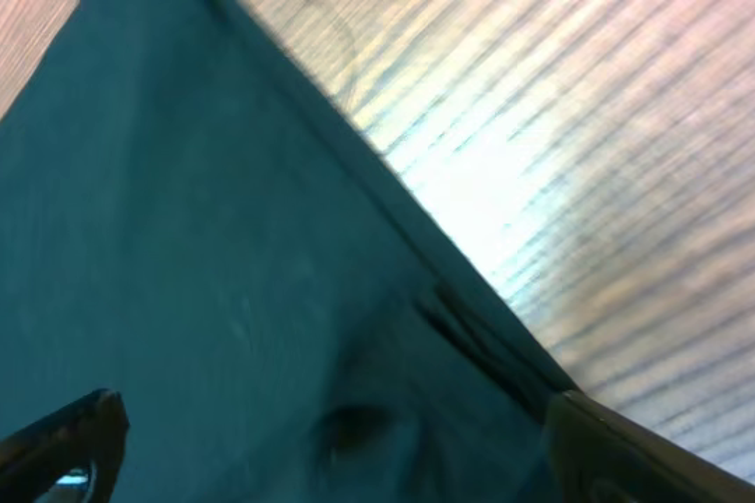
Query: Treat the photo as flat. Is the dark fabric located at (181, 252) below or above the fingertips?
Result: above
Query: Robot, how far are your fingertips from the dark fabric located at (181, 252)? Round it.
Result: 14 cm
